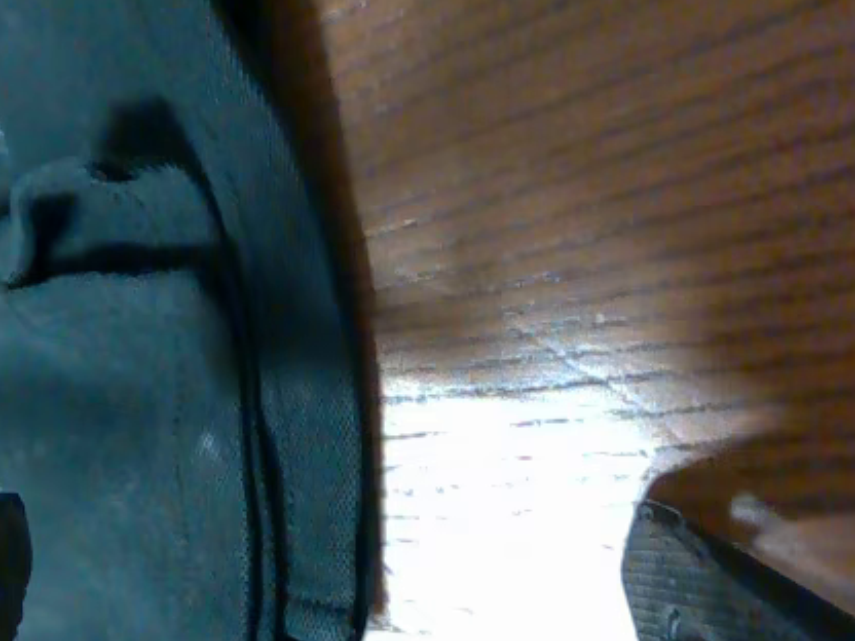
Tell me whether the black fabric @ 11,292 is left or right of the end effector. Going by the photo, left.
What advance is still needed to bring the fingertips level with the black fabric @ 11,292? 65 millimeters in the pointing direction.
